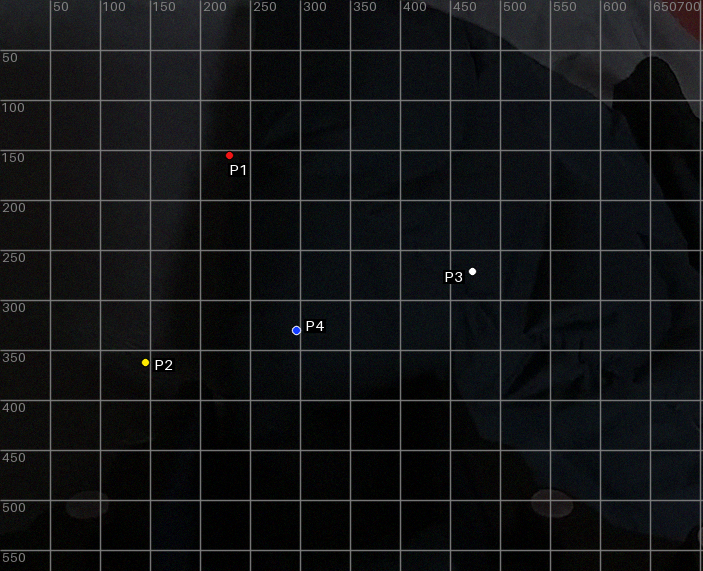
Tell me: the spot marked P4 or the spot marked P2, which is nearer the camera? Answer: spot marked P4
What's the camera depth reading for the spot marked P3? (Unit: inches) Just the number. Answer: 5.1
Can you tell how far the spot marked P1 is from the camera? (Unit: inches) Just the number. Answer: 6.5
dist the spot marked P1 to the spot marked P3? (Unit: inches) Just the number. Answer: 3.2
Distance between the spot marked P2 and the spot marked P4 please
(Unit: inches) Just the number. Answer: 1.8
